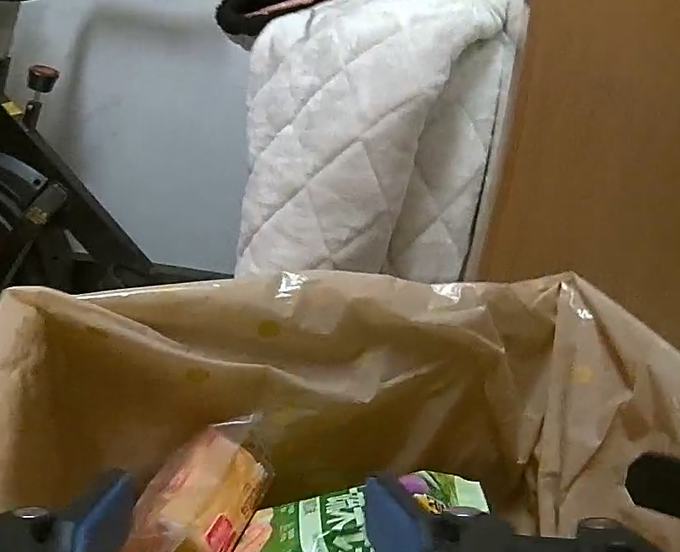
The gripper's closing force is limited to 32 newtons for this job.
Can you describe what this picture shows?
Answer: A gripper is over an open brown bag or liner holding an orange-toned package and a green packet, with a white quilted cloth, a wooden panel and part of a dark machine behind.
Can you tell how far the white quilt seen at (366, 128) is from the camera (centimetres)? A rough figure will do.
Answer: roughly 65 cm
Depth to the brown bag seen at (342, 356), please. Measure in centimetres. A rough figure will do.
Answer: roughly 30 cm
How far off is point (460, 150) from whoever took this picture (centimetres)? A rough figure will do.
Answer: roughly 68 cm
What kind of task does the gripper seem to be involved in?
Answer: Handling packaged items in a bag
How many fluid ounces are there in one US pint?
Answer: 16 fluid ounces
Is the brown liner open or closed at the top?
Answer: It is open at the top.
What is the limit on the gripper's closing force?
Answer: The closing force is limited to 32 newtons.
